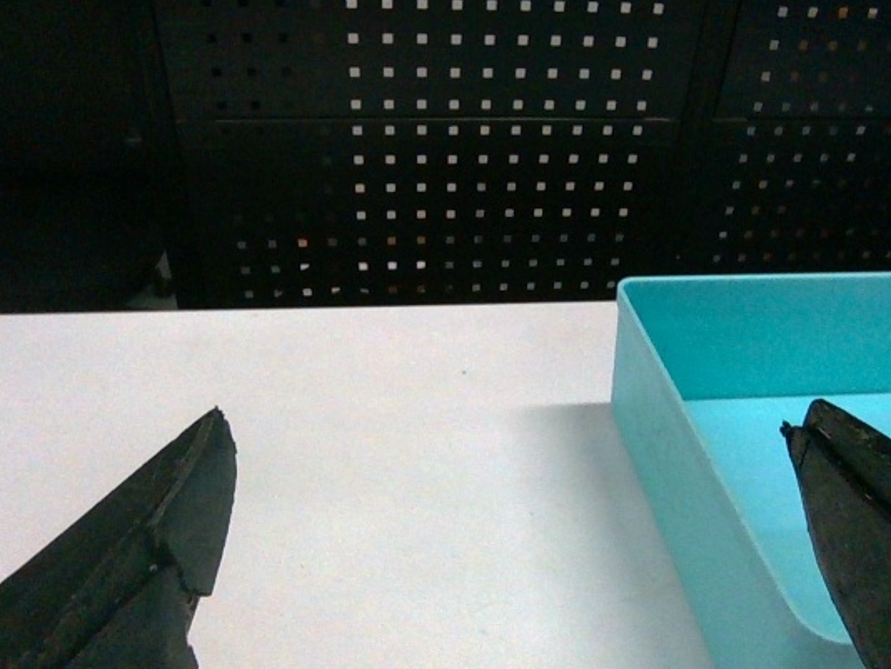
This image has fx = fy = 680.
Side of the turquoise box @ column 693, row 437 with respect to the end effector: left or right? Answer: That's right.
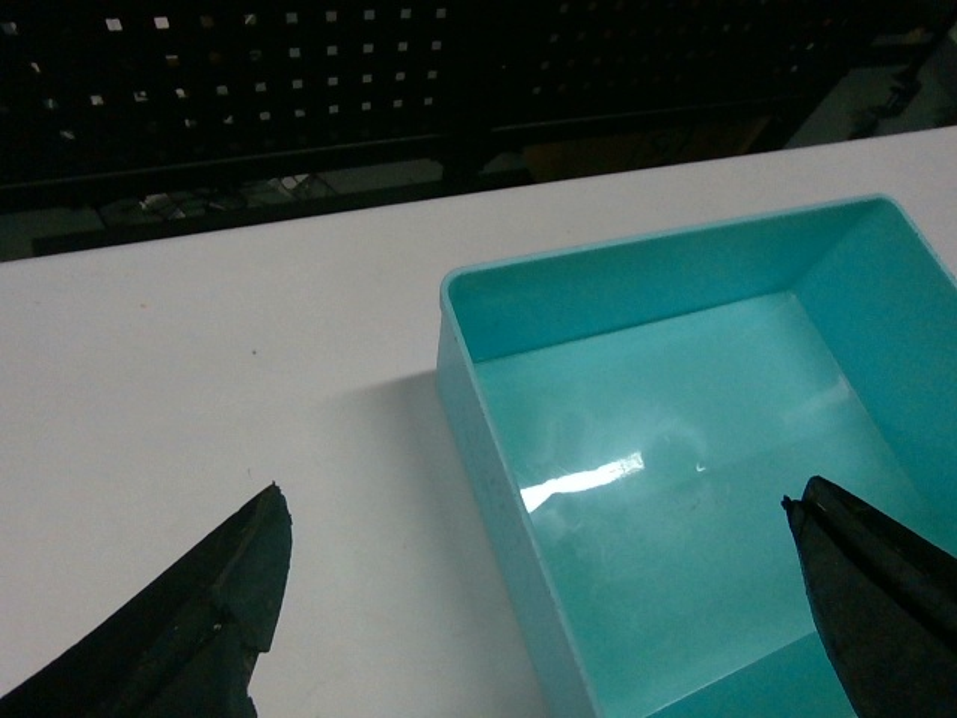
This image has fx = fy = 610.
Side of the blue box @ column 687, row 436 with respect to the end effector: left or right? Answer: That's right.
